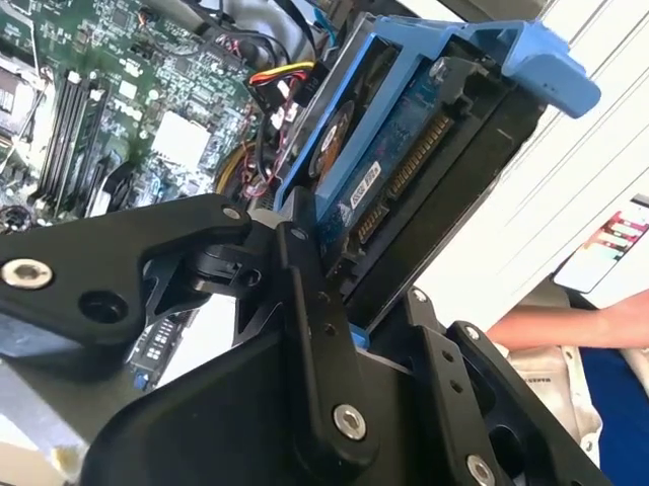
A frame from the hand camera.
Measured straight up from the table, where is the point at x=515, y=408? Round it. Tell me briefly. Measured up from the table, the point at x=515, y=408 is at 13 inches.
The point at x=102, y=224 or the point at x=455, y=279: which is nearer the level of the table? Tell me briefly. Of the point at x=102, y=224 and the point at x=455, y=279, the point at x=455, y=279 is lower.
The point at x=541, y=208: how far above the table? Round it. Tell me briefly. Relative to the table, the height of the point at x=541, y=208 is 0 inches.
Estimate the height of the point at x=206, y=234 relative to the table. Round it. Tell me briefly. Relative to the table, the height of the point at x=206, y=234 is 12 inches.
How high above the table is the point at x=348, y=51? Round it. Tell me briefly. The point at x=348, y=51 is 6 inches above the table.
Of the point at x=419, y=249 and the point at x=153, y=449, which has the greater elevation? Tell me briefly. Of the point at x=419, y=249 and the point at x=153, y=449, the point at x=153, y=449 is higher.
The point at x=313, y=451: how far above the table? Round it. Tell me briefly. The point at x=313, y=451 is 14 inches above the table.
